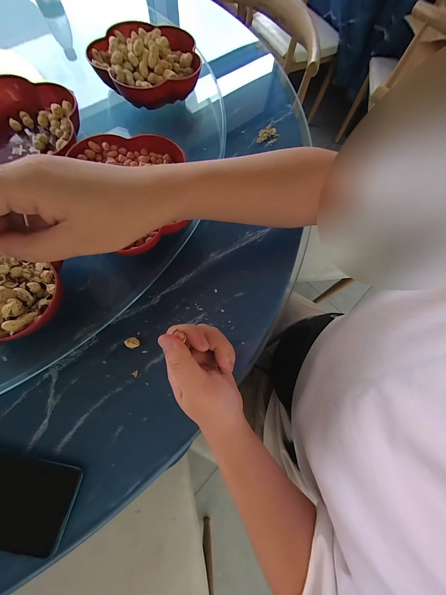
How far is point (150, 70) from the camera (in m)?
0.350
